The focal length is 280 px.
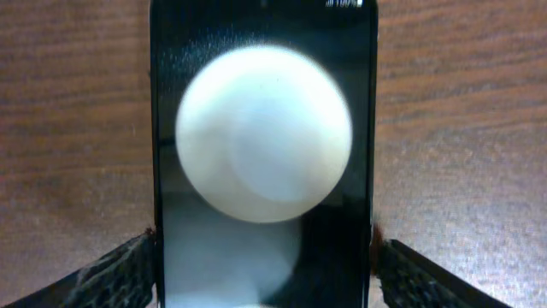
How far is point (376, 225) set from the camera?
10.1cm

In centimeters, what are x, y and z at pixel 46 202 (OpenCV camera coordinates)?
(-8.3, 1.7, 10.0)

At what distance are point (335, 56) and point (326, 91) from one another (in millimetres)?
12

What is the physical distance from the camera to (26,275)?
10.2 cm

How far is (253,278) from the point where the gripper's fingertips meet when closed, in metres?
0.012

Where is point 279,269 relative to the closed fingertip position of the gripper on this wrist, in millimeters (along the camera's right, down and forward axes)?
(3, 6, 2)

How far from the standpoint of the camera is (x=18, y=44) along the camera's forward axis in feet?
0.320

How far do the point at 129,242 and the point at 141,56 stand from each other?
6.3 centimetres

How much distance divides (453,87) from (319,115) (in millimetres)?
50

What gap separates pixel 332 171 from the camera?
3.76 inches

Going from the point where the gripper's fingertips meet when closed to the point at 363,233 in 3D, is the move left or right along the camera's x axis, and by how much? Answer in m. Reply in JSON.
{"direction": "right", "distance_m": 0.033}

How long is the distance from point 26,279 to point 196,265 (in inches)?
2.55

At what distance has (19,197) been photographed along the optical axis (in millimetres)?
100

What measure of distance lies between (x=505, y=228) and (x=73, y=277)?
137 mm

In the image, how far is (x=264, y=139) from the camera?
0.306ft

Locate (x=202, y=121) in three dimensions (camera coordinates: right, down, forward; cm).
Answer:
(-2.4, -1.1, 9.3)

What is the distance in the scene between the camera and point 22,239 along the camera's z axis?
10.1 cm

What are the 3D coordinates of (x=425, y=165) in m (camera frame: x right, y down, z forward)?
(0.055, 0.004, 0.100)

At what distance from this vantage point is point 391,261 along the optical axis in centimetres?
9.3

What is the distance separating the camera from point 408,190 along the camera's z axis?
10.0 cm

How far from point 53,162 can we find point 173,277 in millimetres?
60
